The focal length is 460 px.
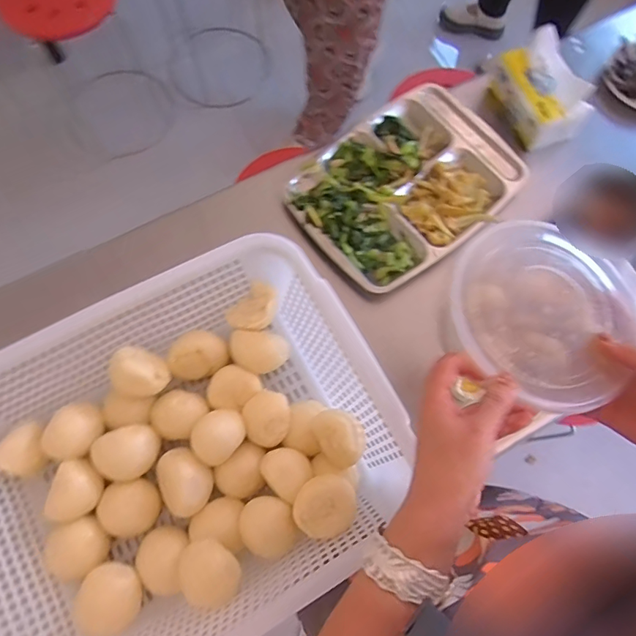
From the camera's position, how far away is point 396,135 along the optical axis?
0.728m

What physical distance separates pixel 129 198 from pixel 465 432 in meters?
1.644

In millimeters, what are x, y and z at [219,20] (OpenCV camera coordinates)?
(-314, -944, 1492)

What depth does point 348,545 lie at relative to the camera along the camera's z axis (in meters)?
0.468

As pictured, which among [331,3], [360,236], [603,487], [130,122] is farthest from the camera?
[130,122]

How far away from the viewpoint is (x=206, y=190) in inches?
68.04

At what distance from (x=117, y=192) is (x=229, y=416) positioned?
1.375 m

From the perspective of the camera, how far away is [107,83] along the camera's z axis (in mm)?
1504

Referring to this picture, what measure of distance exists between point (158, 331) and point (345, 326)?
0.241 meters

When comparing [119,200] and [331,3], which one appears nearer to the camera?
[331,3]

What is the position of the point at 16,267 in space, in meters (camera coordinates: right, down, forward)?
(-1.018, -0.169, 1.580)

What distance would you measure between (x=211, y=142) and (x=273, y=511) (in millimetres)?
1484

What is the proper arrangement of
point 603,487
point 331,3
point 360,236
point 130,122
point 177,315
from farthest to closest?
point 130,122
point 603,487
point 331,3
point 360,236
point 177,315

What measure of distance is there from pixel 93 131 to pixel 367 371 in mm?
1470

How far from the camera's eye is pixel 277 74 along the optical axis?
1.628 metres

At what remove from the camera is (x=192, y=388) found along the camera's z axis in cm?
62.1

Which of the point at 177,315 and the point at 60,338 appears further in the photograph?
the point at 177,315

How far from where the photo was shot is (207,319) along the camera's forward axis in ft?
2.011

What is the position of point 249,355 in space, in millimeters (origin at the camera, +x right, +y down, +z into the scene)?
(-89, 49, 601)

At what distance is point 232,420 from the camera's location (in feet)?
1.806

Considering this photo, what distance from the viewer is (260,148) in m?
1.764

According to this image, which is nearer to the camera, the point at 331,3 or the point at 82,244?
the point at 331,3

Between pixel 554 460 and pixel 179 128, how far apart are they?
158.9cm
